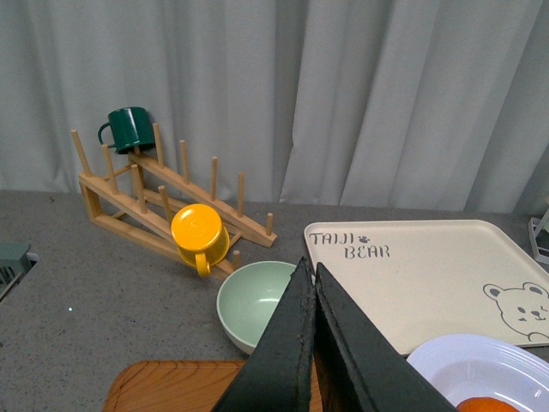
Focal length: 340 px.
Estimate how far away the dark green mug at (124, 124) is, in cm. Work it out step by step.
Physical size ≈ 7.9 cm
Endpoints: (122, 108), (128, 153)
Apparent size = sqrt((128 - 122)^2 + (153 - 108)^2) = 45 px
Distance from the camera = focal length * physical size / apparent size = 340 * 7.9 / 45 = 59.7 cm
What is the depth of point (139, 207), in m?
0.541
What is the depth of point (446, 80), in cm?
58.0
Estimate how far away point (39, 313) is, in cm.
44.4
